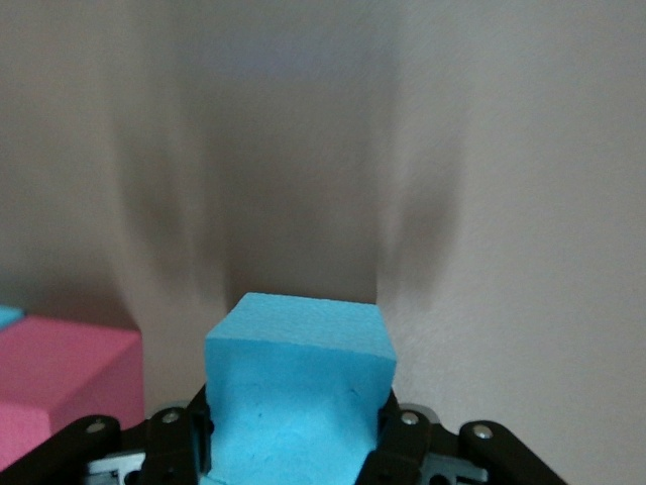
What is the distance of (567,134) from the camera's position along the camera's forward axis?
0.500 feet

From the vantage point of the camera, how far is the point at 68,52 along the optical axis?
0.526ft

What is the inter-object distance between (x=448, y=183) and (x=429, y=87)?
0.127ft

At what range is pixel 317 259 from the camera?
0.175m

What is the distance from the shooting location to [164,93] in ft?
0.530

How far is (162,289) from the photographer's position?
18.6 cm

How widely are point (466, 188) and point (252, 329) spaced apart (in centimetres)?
10.3

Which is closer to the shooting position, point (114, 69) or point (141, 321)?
point (114, 69)

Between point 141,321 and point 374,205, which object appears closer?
point 374,205

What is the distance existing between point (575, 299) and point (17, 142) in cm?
25.6

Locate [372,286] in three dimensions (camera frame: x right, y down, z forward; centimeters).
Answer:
(2.1, 1.8, 17.6)

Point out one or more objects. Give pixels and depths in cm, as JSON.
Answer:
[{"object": "light blue cube", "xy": [300, 389], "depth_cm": 11.8}]

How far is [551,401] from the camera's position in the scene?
7.22 inches

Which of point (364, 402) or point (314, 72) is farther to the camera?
point (314, 72)

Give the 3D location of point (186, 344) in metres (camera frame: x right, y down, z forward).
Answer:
(-0.069, 0.048, 0.193)

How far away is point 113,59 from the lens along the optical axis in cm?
16.0

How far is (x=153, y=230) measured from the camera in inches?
7.01

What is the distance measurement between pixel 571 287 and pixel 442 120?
0.091 metres
